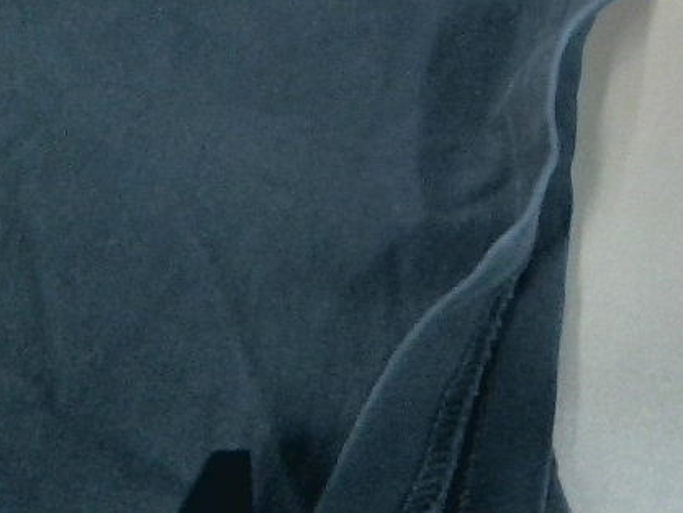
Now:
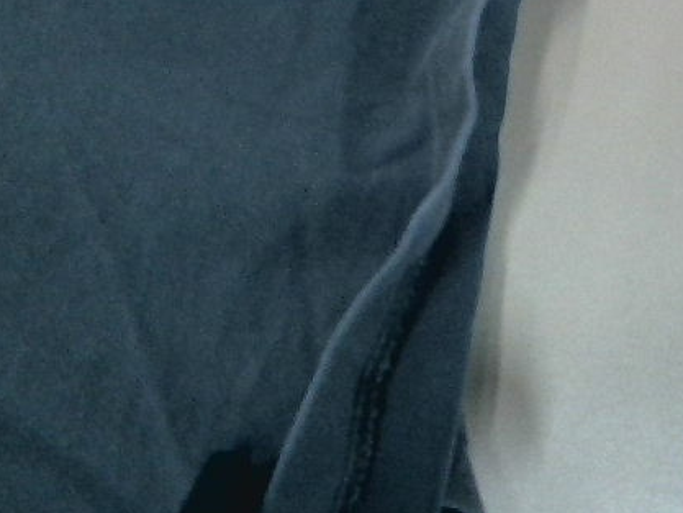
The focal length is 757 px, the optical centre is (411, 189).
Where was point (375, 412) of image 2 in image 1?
[461, 429]
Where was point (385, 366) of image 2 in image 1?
[474, 391]
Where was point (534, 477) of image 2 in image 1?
[607, 490]
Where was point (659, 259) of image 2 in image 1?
out of view
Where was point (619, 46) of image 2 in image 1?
[677, 82]
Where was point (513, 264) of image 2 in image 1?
[583, 290]
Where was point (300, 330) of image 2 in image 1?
[388, 352]
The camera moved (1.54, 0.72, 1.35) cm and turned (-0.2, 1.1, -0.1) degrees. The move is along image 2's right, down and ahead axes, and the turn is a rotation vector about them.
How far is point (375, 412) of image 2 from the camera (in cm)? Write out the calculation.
Same point in image 1: (461, 429)
Lens distortion: small
Corrected for the turn = (461, 429) rotated by (0.2, -1.1, 0.1) degrees = (446, 426)
Disparity in x = 446 - 375 = 71 px
Pixels from centre = 446 - 411 = 35 px
Depth = (focal length * move right - pixels from centre * move ahead) / disparity = (757 * 1.54 - 35 * 1.35) / 71 = (1165.78 - 47.25) / 71 = 1118.53 / 71 = 15.8 cm
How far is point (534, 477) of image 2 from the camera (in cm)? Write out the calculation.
Same point in image 1: (607, 490)
Lens distortion: small
Corrected for the turn = (607, 490) rotated by (0.2, -1.1, 0.1) degrees = (591, 486)
Disparity in x = 591 - 534 = 57 px
Pixels from centre = 591 - 411 = 180 px
Depth = (focal length * move right - pixels from centre * move ahead) / disparity = (757 * 1.54 - 180 * 1.35) / 57 = (1165.78 - 243) / 57 = 922.78 / 57 = 16.2 cm
